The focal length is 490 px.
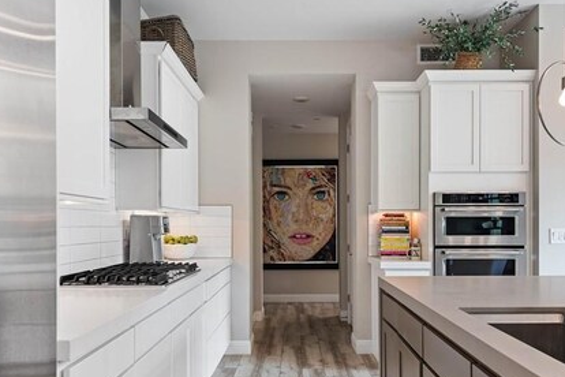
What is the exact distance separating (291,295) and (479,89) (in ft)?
15.3

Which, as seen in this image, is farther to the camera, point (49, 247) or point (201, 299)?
point (201, 299)

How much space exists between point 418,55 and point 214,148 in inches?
80.0

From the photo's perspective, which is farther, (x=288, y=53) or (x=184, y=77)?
(x=288, y=53)

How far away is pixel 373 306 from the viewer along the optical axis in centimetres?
427

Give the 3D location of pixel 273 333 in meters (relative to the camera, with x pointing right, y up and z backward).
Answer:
(-0.09, -1.61, -5.35)

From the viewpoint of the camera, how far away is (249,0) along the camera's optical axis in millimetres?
3874

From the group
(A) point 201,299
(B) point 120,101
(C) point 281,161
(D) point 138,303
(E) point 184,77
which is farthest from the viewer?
(C) point 281,161

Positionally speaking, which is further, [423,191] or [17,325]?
[423,191]

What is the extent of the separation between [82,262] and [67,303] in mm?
932

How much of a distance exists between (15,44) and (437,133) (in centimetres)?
335

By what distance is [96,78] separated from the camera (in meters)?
2.11

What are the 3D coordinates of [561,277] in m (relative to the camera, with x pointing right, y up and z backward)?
(1.49, -0.48, -2.52)

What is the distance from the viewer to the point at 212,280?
3526mm

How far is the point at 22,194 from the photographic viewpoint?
44.1 inches

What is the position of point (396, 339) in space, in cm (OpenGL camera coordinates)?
(53, -70, -221)

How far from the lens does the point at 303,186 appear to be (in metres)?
7.66

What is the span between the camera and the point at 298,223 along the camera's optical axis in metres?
7.63

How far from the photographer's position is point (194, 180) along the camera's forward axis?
14.2ft

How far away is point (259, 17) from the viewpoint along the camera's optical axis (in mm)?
4154

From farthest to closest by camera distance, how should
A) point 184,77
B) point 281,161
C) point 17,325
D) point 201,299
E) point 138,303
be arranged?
point 281,161 > point 184,77 > point 201,299 > point 138,303 > point 17,325

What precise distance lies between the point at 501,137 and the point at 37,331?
3664mm

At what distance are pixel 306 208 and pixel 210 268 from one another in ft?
13.4
